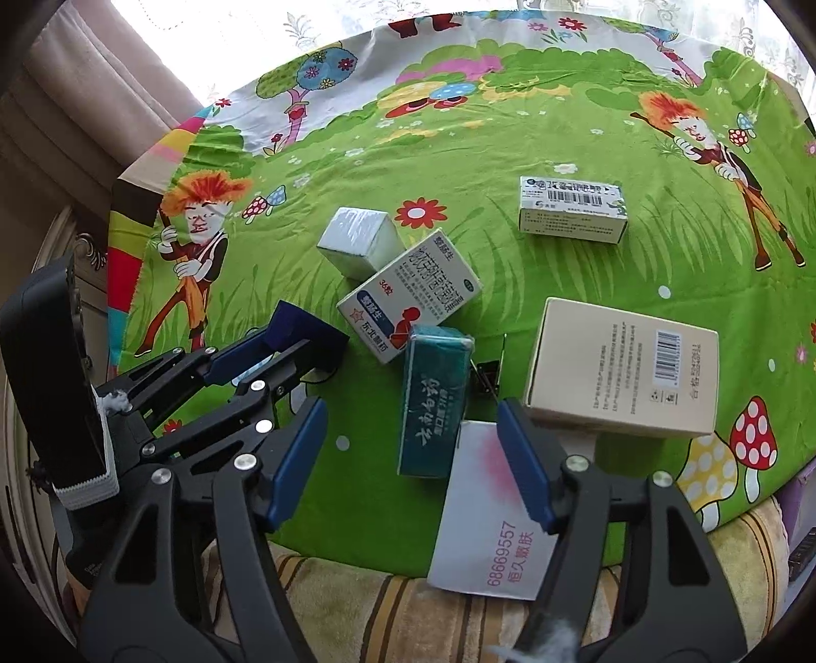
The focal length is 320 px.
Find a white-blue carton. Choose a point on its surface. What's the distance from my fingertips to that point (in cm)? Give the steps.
Where the fingertips would meet: at (415, 403), depth: about 12.9 cm
White-blue carton: at (408, 301), depth: about 16.0 cm
Ahead = object depth - fingertip depth = 16.0 - 12.9 = 3.1 cm
Right of the fingertips: about -0.3 cm
Down from the fingertips: about -4.4 cm
Distance = sqrt(ahead^2 + right^2 + down^2) = sqrt(3.1^2 + (-0.3)^2 + (-4.4)^2) = 5.4 cm
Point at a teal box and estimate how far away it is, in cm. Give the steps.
Position in the image: (434, 403)
Edge pixels: (402, 398), (465, 406)
Apparent span = sqrt((465 - 402)^2 + (406 - 398)^2) = 64 px
Actual span: about 2.8 cm
Depth = focal length * actual span / apparent span = 320 * 2.8 / 64 = 14.0 cm
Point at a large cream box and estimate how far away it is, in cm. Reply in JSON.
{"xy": [622, 367], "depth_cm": 11.1}
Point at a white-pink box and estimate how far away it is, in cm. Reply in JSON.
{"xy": [490, 515], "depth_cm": 11.7}
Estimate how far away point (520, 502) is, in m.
0.12
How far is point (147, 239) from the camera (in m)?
0.28
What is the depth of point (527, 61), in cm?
28.9
